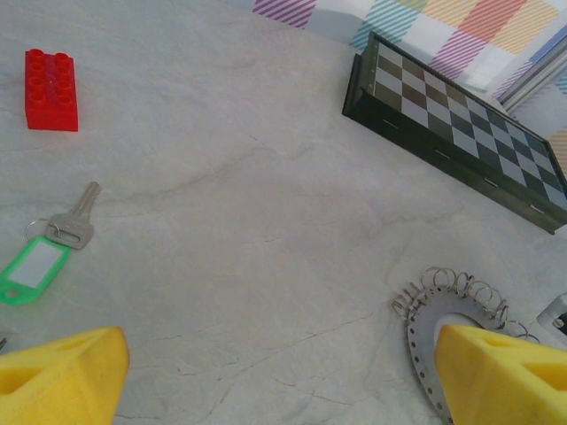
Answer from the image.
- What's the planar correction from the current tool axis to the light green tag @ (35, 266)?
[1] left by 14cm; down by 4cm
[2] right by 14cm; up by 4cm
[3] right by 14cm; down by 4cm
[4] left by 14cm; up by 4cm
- 1
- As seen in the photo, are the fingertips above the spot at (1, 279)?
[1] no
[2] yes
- 1
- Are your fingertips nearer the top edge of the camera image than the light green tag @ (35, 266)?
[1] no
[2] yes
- 1
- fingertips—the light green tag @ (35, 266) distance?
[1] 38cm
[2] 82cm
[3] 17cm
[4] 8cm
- 3
